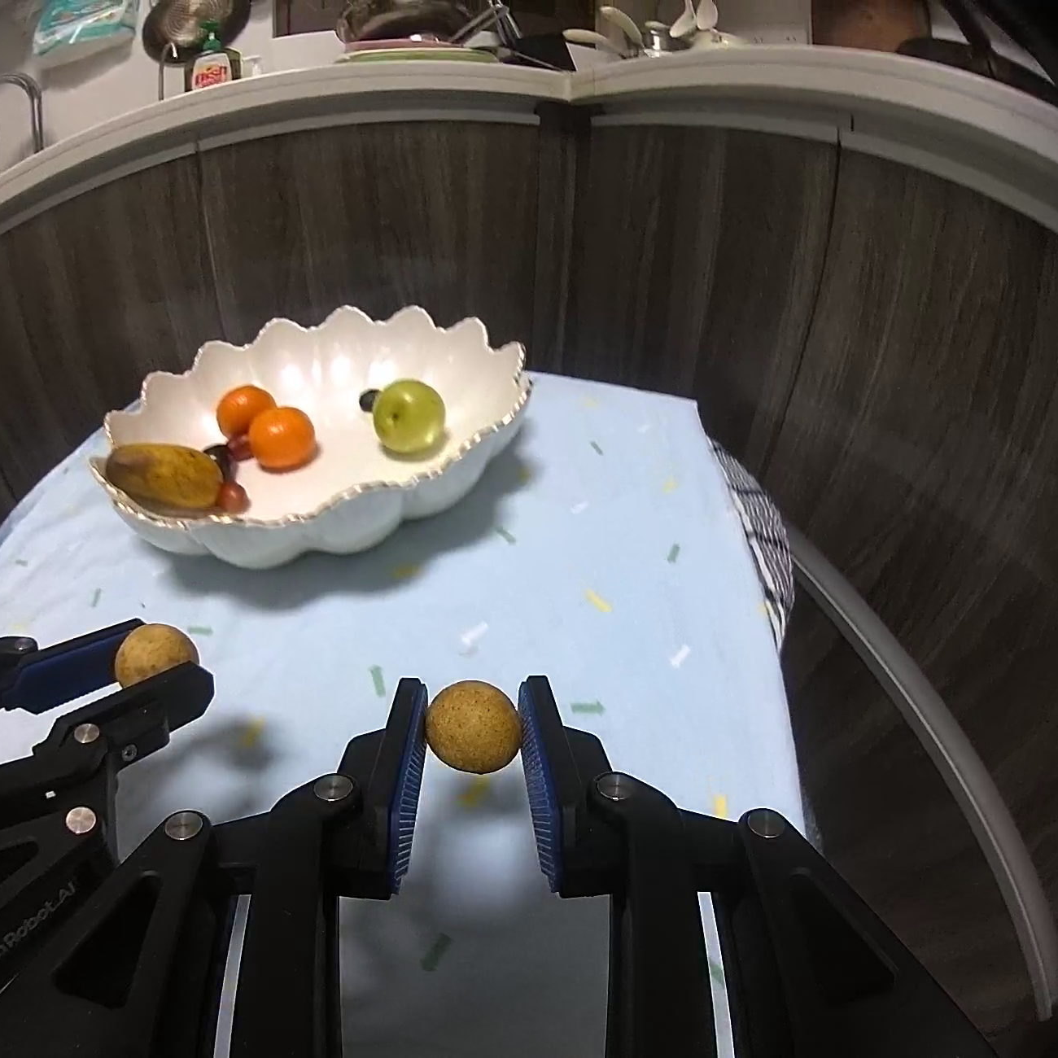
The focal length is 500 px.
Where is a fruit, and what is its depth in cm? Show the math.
Location: (407, 409)
Edges: (409, 379), (409, 454)
Size in the image = 454 − 379 = 75 px
Real size ≈ 4.8 cm
Distance = focal length × real size / size in the image = 500 × 4.8 / 75 = 32.0 cm
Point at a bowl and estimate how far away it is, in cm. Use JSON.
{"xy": [352, 494], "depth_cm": 19.6}
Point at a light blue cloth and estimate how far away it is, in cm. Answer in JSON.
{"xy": [596, 563], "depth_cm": 26.0}
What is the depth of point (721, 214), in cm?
31.2
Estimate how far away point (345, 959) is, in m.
0.125
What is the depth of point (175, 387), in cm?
32.7
